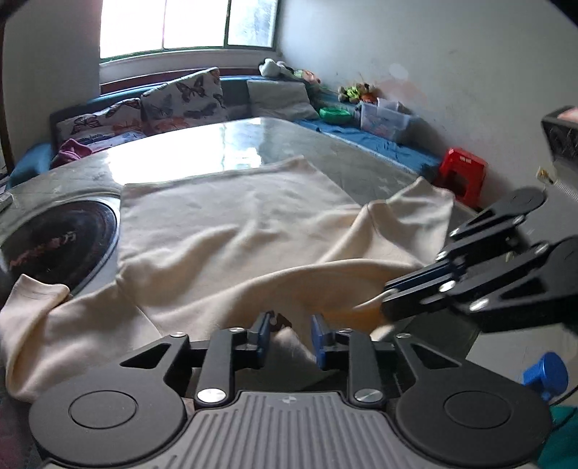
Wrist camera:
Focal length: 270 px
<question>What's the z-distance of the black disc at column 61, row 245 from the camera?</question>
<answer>225 mm or so.</answer>
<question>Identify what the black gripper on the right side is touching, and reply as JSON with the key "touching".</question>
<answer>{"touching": "beige cloth"}</answer>
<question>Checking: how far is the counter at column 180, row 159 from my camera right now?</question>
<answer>411 mm, roughly.</answer>
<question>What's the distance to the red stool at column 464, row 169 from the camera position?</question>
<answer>It's 1407 mm away.</answer>
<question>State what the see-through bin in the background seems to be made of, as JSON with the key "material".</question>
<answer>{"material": "plastic"}</answer>
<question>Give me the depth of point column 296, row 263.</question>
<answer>Around 238 mm.</answer>
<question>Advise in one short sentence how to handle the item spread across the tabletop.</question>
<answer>Pinch the cloth by its edges and lift it slowly so it doesn't bunch up.</answer>
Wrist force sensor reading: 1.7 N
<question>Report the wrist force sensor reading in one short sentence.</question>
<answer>The wrist force sensor reads 1.7 N.</answer>
